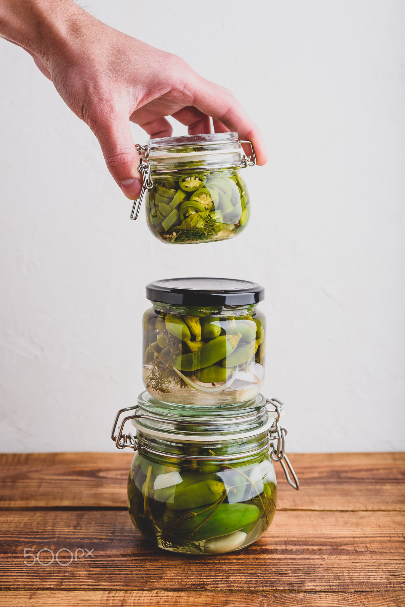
* **gripper opening for the bottom glass jar near (201, 479):** 3.8 inches
* **physical length of the glass clamp lid near (207, 433):** 4.9 inches
* **the green chili pepper near (214, 520) major axis length:** 2.6 inches
* **gripper opening for the green chili pepper near (214, 520):** 0.9 inches
* **gripper opening for the middle glass jar near (203, 341):** 3.4 inches
